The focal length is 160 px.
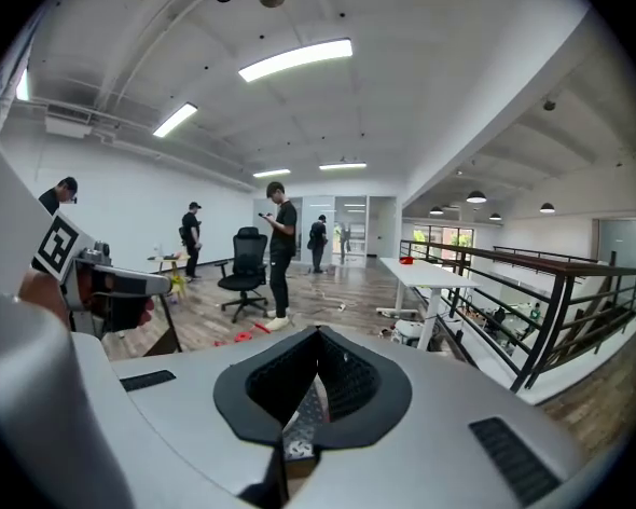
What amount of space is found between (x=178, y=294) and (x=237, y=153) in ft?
15.451

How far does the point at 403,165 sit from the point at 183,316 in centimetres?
616.4

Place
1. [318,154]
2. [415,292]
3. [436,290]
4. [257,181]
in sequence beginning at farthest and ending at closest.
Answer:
[257,181] → [318,154] → [415,292] → [436,290]

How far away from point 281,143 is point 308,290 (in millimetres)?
4158

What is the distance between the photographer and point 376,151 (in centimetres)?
419.9

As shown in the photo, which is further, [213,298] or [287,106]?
[287,106]

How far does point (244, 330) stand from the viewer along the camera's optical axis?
5.239ft

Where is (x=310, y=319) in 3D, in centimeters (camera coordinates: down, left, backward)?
(80.2, 8.5, -192.5)

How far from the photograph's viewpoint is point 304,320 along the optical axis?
1.893 meters

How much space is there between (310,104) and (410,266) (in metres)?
3.529

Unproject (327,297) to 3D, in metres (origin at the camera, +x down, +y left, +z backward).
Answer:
(0.710, -0.154, -2.664)

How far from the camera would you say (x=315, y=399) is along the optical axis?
728mm

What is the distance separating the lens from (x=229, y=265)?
4423 millimetres

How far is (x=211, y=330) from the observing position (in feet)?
4.913

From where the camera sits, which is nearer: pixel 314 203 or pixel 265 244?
pixel 265 244

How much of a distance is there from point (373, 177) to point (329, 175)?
1423 millimetres

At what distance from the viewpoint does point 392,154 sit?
4.244 meters

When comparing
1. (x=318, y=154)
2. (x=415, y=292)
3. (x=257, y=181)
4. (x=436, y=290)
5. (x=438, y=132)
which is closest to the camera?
(x=436, y=290)

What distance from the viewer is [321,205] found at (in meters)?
5.240

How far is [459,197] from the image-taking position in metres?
5.167

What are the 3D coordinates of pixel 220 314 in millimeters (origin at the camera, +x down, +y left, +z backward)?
(782, 1257, -1858)

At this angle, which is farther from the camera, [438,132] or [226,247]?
[226,247]

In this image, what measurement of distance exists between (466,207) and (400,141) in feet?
13.849
